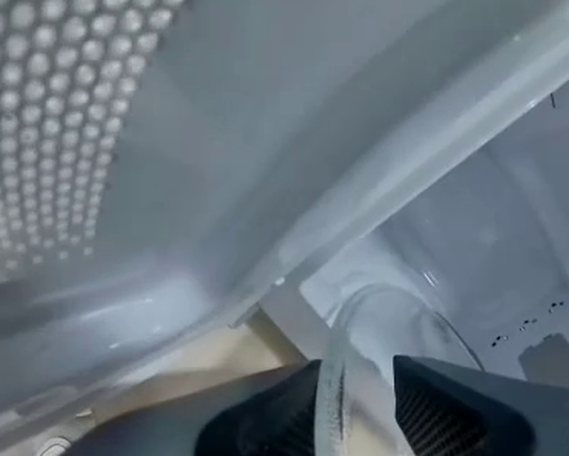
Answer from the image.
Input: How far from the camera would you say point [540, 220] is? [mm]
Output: 182
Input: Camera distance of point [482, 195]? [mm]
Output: 239
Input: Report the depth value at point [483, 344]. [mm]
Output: 234
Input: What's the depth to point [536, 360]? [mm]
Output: 148
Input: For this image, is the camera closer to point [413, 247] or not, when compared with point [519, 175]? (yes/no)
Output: No.
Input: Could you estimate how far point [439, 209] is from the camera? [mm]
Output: 275
